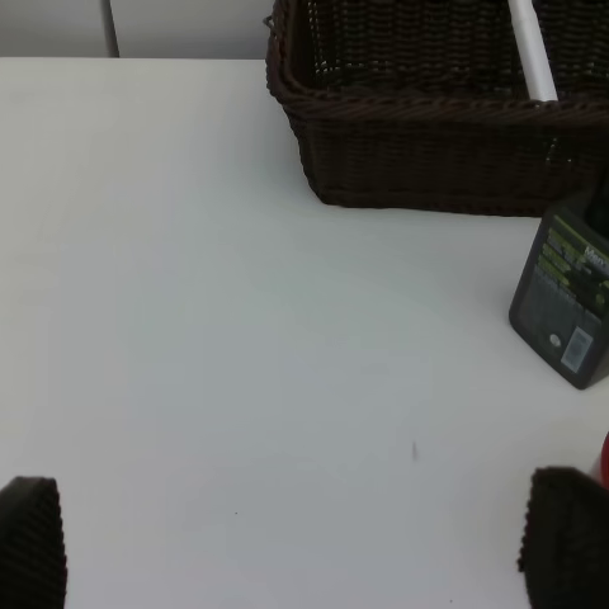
Operator: In this image, how far are the gripper's fingertips from the bottle @ (x=590, y=292)?
A: 33 centimetres B: 55 centimetres C: 90 centimetres
Robot: A
